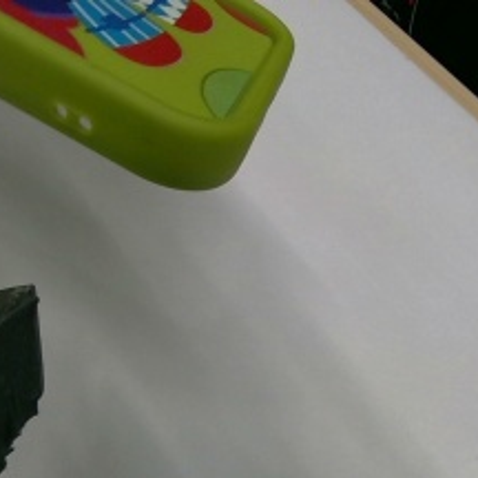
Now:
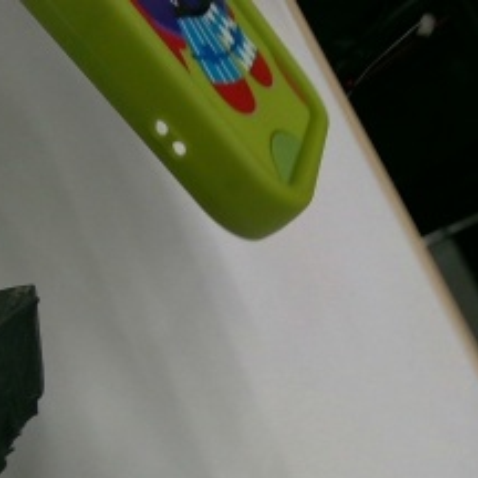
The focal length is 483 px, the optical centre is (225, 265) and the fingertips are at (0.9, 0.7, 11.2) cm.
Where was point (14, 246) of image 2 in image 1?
[39, 262]
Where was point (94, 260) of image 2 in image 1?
[119, 258]
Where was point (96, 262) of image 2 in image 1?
[121, 259]
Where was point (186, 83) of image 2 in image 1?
[62, 57]
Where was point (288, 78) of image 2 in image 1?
[237, 15]
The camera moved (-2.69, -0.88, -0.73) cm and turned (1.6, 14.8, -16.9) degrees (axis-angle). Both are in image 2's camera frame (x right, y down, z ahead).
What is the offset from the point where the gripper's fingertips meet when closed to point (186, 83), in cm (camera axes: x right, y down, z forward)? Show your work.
In image 1: (62, 57)
Lens distortion: small
Without the rotation = (62, 57) rotated by (-1.6, -14.8, 16.9) degrees = (-11, -11)
Shift in x = -11 - 186 = -197 px
Pixels from centre = -11 - 225 = -236 px
Depth = (focal length * move right - pixels from centre * move ahead) / shift = (483 * (-2.69) - (-236) * (-0.73)) / (-197) = (-1299.27 - 172.28) / (-197) = -1471.55 / (-197) = 7.5 cm
Right of the camera = (x - centre x) * depth / focal length = (186 - 225) * 7.5 / 483 = -0.6 cm
Down from the camera = (y - centre y) * depth / focal length = (83 - 265) * 7.5 / 483 = -2.8 cm
Offset = (right, down, depth) - fingertips = (-0.6, -2.8, 7.5) - (0.9, 0.7, 11.2) = (-1.5, -3.5, -3.7) cm
Between the fingers? no
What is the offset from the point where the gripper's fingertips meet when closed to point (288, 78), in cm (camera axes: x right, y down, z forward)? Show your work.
In image 1: (237, 15)
Lens distortion: small
Without the rotation = (237, 15) rotated by (-1.6, -14.8, 16.9) degrees = (184, 26)
Shift in x = 184 - 288 = -104 px
Pixels from centre = 184 - 225 = -41 px
Depth = (focal length * move right - pixels from centre * move ahead) / shift = (483 * (-2.69) - (-41) * (-0.73)) / (-104) = (-1299.27 - 29.93) / (-104) = -1329.2 / (-104) = 12.8 cm
Right of the camera = (x - centre x) * depth / focal length = (288 - 225) * 12.8 / 483 = 1.7 cm
Down from the camera = (y - centre y) * depth / focal length = (78 - 265) * 12.8 / 483 = -5.0 cm
Offset = (right, down, depth) - fingertips = (1.7, -5.0, 12.8) - (0.9, 0.7, 11.2) = (0.8, -5.7, 1.6) cm
Between the fingers? no
